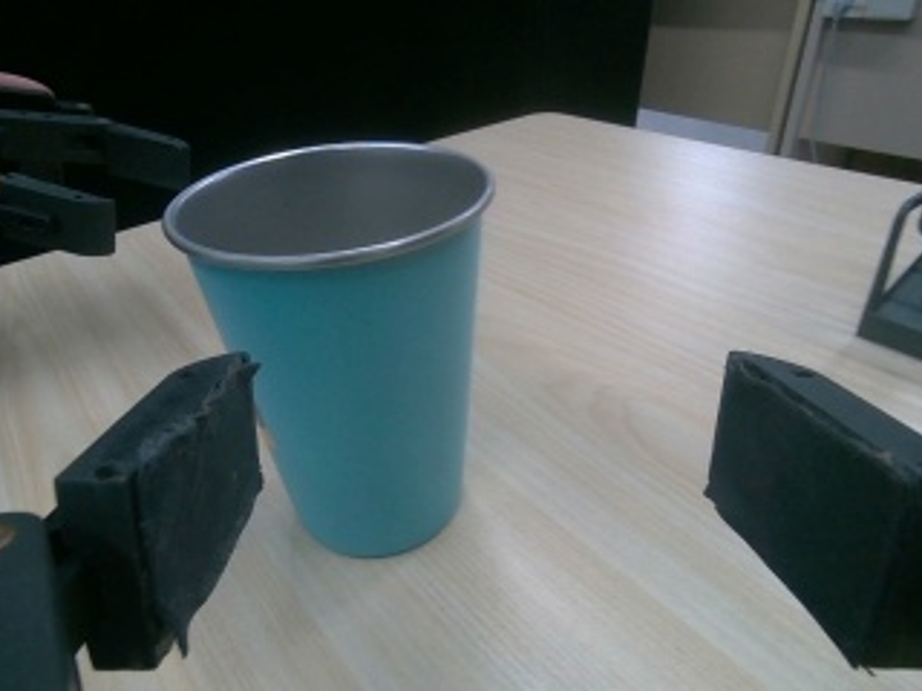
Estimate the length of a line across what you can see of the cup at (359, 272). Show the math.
Actual span ≈ 11.9 cm
Endpoints: (303, 151), (460, 487)
Span in pixels = √((460 - 303)² + (487 - 151)²) = 371 px
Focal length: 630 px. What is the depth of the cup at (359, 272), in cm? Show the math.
Depth = focal length × actual span / span in pixels = 630 × 11.9 / 371 = 20.2 cm
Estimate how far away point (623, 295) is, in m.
0.33
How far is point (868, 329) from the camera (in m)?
0.28
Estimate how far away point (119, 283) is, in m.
0.39
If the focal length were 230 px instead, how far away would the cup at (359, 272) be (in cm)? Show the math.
Depth = focal length × actual span / span in pixels = 230 × 11.9 / 371 = 7.4 cm
